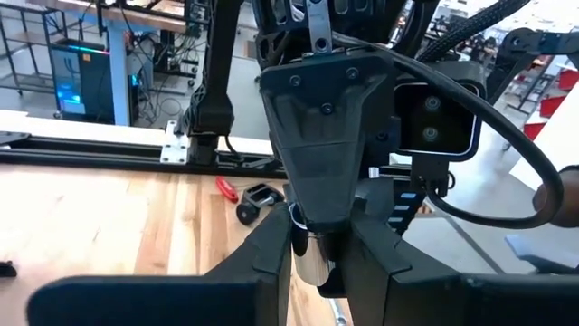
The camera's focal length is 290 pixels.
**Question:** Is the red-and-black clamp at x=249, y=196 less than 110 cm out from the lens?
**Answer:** yes

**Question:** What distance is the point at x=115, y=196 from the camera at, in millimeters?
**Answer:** The camera is 505 mm from the point at x=115, y=196.

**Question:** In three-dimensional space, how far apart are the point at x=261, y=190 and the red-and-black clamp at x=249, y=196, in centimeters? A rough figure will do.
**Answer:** Close to 4 cm.

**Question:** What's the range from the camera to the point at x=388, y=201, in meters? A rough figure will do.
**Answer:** Depth: 0.16 m.

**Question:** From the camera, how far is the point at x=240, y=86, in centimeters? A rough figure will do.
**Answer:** The depth is 363 cm.

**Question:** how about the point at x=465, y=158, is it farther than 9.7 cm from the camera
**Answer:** yes

